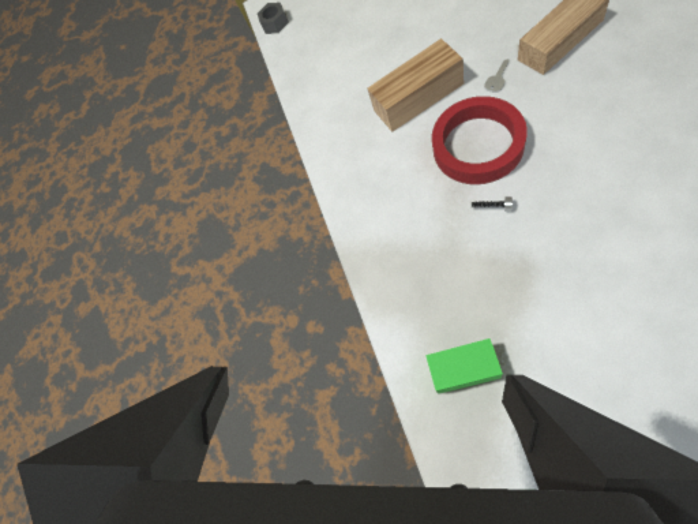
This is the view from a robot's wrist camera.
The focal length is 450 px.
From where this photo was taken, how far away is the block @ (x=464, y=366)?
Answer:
40.2cm
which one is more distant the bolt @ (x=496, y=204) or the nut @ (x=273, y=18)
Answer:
the nut
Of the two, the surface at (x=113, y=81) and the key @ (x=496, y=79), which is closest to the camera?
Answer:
the key @ (x=496, y=79)
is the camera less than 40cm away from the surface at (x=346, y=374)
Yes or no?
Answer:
no
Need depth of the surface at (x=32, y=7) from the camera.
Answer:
204.4cm
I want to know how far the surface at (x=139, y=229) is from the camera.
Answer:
140.2cm
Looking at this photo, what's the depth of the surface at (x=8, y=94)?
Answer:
184.3cm
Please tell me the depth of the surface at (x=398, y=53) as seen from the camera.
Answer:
59.5cm
